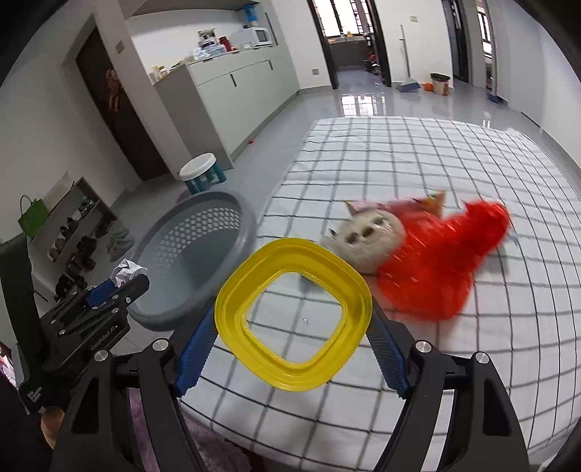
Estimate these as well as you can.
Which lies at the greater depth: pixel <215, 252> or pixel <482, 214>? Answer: Pixel <215, 252>.
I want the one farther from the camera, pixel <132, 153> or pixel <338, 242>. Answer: Pixel <132, 153>.
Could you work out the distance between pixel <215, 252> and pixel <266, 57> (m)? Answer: Approximately 2.291 meters.
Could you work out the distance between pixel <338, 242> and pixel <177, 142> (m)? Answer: Approximately 1.662 meters.
